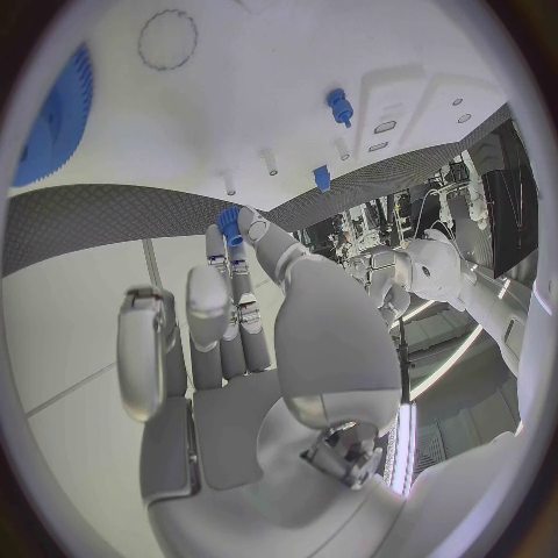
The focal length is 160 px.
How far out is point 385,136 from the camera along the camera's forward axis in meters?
0.121

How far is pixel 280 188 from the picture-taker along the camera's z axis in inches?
8.68

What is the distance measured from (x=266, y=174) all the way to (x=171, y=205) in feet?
0.375

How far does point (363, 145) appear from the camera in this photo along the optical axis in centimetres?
13.9

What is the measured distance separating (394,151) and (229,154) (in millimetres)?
232

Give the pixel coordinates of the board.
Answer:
[269, 81]

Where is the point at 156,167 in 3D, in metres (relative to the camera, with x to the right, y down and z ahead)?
(-0.086, -0.066, 0.086)

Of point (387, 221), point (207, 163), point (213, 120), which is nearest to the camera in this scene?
point (213, 120)

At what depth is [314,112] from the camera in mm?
91

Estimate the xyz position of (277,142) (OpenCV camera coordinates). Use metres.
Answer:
(0.003, -0.095, 0.117)

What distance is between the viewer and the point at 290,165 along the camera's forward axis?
163 millimetres

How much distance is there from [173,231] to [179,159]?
15.3 cm

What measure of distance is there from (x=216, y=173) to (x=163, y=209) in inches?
3.08

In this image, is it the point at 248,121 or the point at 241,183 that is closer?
the point at 248,121

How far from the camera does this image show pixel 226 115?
0.245 ft

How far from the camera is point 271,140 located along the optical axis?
0.367ft

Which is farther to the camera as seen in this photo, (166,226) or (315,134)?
(166,226)

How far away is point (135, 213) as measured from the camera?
0.124m
